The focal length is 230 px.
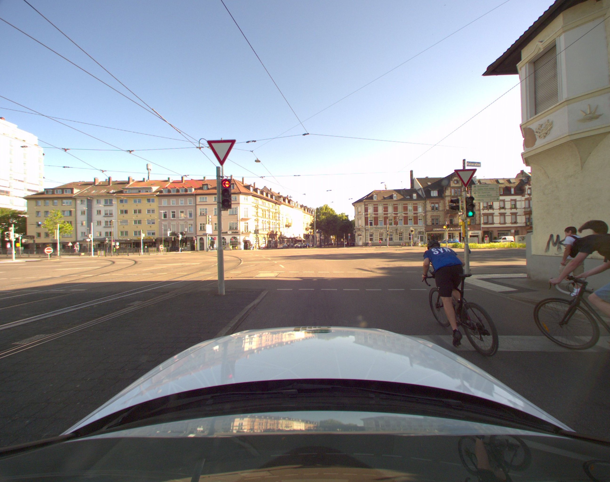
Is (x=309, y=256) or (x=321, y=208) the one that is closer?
(x=309, y=256)

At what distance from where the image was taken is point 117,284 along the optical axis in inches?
326

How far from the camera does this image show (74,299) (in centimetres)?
599

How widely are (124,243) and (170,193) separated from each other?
753 inches

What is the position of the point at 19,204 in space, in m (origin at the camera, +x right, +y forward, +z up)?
(-97.36, 76.77, 11.59)

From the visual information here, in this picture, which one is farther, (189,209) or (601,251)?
(189,209)

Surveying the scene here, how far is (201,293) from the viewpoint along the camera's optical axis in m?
6.40

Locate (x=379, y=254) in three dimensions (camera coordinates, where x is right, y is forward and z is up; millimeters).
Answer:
(6730, 21975, -1411)

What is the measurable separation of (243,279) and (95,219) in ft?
239

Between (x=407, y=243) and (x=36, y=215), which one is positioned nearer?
(x=407, y=243)

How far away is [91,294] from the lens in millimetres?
6540

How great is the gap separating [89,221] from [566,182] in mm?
82023

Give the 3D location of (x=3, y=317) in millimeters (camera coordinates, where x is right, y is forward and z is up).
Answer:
(-6111, 4565, -1538)

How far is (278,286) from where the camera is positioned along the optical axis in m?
7.44

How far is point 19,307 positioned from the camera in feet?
17.4

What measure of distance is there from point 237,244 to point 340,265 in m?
52.4

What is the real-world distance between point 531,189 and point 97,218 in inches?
3155

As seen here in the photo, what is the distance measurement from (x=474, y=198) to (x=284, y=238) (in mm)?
72128

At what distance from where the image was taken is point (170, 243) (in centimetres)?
5835

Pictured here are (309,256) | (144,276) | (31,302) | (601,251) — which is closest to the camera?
(601,251)

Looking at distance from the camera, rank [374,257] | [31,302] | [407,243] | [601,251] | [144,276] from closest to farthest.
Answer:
[601,251] < [31,302] < [144,276] < [374,257] < [407,243]

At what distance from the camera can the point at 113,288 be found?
7396mm

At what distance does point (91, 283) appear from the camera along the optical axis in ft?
28.6
